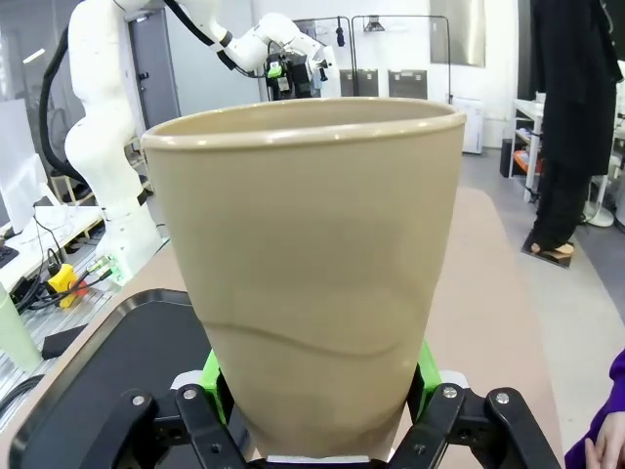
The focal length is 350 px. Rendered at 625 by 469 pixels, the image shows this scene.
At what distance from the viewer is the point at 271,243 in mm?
62

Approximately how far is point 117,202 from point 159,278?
26.7 cm

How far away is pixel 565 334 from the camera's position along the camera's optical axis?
1.35m

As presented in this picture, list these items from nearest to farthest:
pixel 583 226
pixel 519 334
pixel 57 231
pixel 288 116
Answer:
pixel 288 116
pixel 519 334
pixel 57 231
pixel 583 226

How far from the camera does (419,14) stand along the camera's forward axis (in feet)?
9.81

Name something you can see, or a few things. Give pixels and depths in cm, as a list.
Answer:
- cup [312,254]: 6.3 cm

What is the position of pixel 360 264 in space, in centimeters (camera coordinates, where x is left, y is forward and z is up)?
(-0.8, 6.6, -0.4)

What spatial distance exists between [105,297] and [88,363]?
0.41 m

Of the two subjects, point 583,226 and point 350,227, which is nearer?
point 350,227

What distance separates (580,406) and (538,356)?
118.7 cm

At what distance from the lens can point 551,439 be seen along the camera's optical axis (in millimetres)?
238

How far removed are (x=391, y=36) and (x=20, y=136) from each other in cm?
340.5

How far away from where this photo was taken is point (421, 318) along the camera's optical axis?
0.284 feet

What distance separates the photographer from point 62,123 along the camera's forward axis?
2.48m

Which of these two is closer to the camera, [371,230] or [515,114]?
[371,230]

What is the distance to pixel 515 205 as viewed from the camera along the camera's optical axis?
2430 millimetres

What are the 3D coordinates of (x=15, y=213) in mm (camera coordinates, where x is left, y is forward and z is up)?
(792, 683, 79)

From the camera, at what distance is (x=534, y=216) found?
88.86 inches
